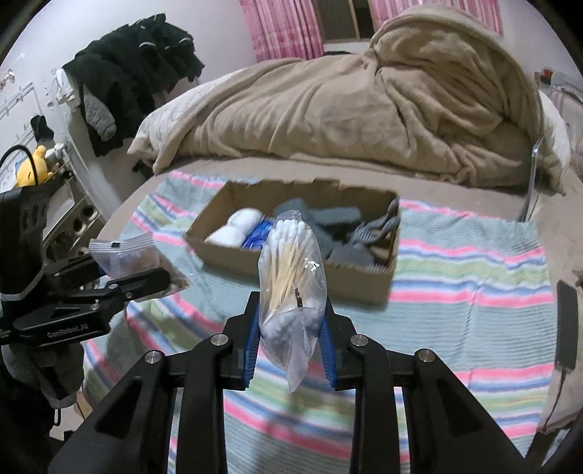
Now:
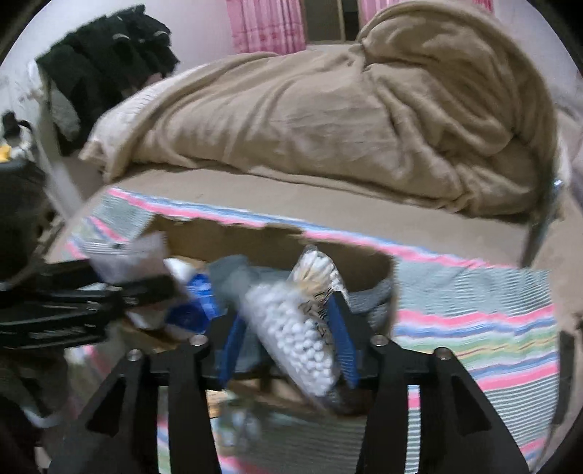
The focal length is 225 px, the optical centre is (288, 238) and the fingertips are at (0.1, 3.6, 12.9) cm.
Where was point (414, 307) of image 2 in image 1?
[420, 240]
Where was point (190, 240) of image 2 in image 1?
[256, 197]
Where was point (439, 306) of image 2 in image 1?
[440, 240]
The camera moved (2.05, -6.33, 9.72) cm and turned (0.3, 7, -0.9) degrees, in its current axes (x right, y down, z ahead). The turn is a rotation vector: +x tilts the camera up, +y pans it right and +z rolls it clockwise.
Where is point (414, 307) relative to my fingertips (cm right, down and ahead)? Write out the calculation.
Match in image 1: (420, 240)
Lens distortion: too large to triangulate
Depth by eye ~ 19.3 cm
Right of the camera ~ 12.7 cm
Down from the camera ~ 6.9 cm
Offset = (right, down, depth) - fingertips = (12.7, 6.9, 19.3) - (0.1, 3.6, 12.9) = (12.6, 3.3, 6.4) cm
Between the fingers? no
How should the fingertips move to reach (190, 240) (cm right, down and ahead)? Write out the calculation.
Match in image 1: (256, 197)
Lens distortion: small
Without the rotation = (256, 197) rotated by (-0.3, -7, 0.9) degrees = (228, 196)
Disparity in y = 196 - 240 = -44 px
Pixels from centre = 196 - 238 = -42 px
Depth = (focal length * move down - pixels from centre * move ahead) / disparity = (225 * (-6.33) - (-42) * 9.72) / (-44) = (-1424.25 - (-408.24)) / (-44) = -1016.01 / (-44) = 23.1 cm
Right of the camera ~ -10.7 cm
Down from the camera ~ 0.2 cm
Offset = (right, down, depth) - fingertips = (-10.7, 0.2, 23.1) - (0.1, 3.6, 12.9) = (-10.8, -3.4, 10.2) cm
Between the fingers? no
